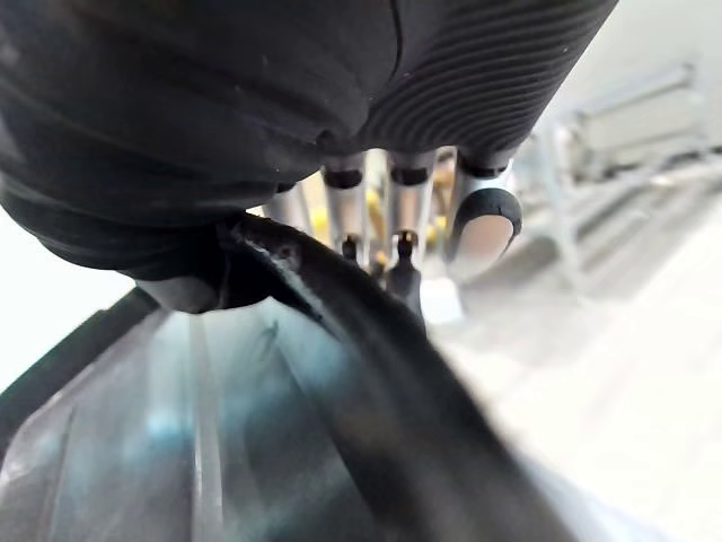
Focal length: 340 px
Depth reading at the surface at 323,388 (mm)? Just the number.
78

Find the distance between the surface at 119,229 and the camera. In mm, please. Just the number.
71

How far away from the viewer does the surface at 150,207 sit (mm)? Just the number.
63

The surface at 147,221 — depth (mm)? Just the number.
70

